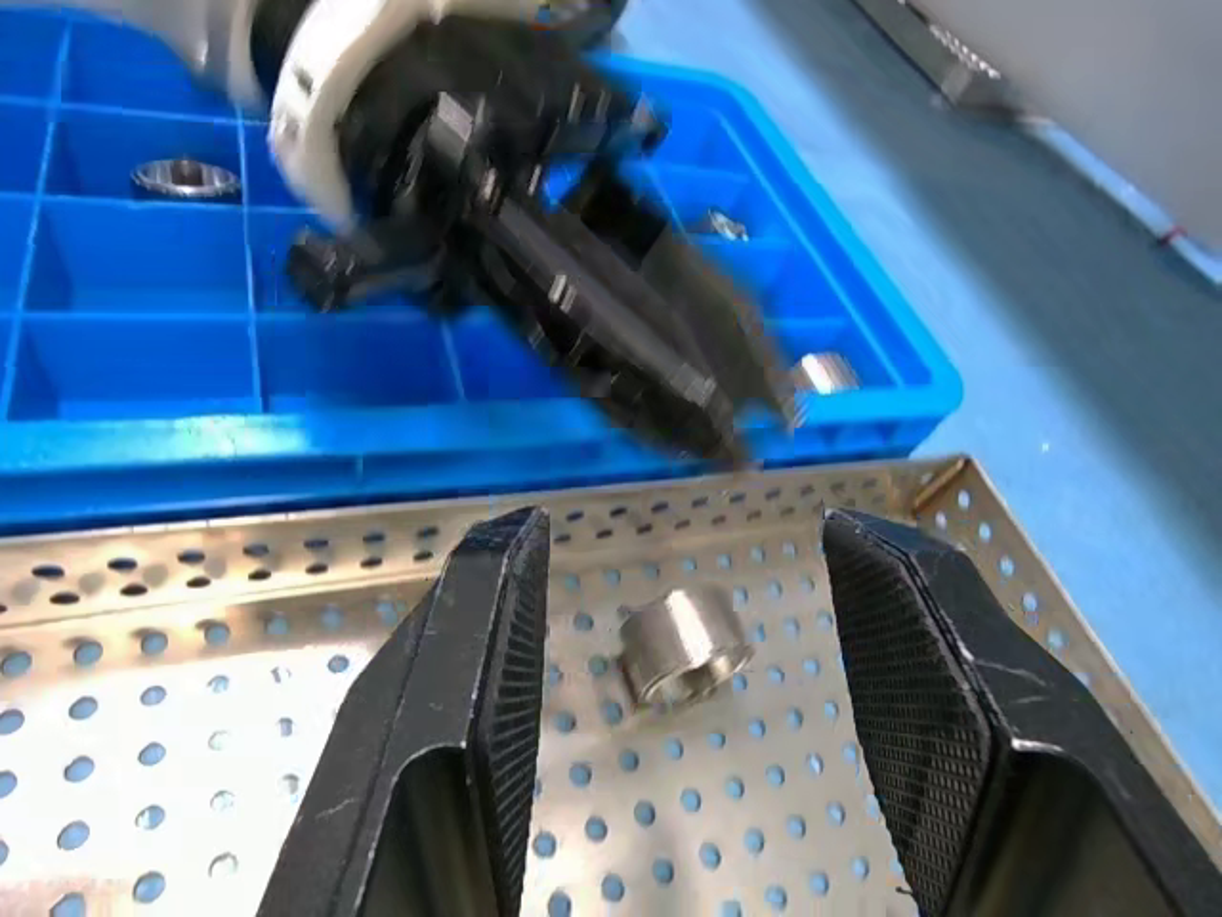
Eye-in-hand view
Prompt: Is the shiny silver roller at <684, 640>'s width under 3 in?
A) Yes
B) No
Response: A

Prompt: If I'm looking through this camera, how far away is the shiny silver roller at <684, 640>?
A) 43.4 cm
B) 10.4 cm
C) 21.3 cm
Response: C

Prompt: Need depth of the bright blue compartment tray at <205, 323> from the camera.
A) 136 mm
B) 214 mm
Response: B

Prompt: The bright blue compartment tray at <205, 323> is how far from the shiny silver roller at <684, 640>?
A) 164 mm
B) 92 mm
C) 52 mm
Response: A

